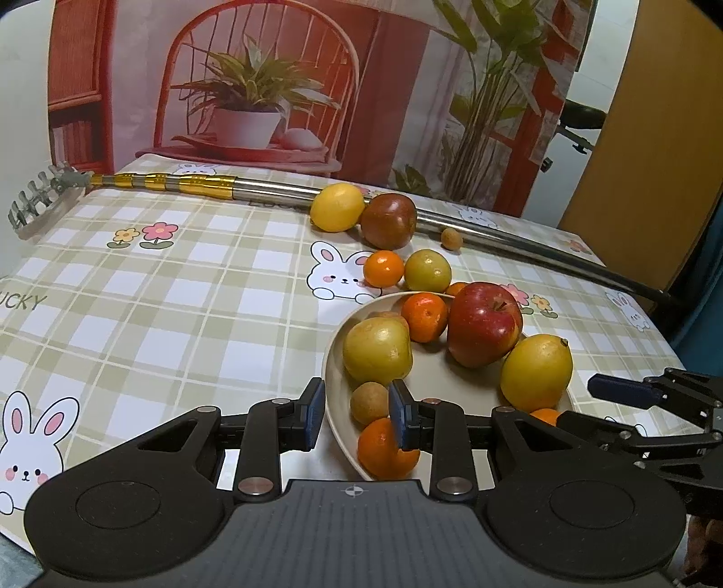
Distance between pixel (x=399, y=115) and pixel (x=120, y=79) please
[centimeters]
~61.7 cm
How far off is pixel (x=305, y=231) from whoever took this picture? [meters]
That's 0.365 m.
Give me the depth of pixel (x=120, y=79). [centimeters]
It's roughly 45.3 cm from the lens.
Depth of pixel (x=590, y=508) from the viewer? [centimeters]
Pixel (x=590, y=508) sits about 4.4 cm away.
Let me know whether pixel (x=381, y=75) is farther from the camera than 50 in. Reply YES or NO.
NO
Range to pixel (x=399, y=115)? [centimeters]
Estimated at 62.7 cm.
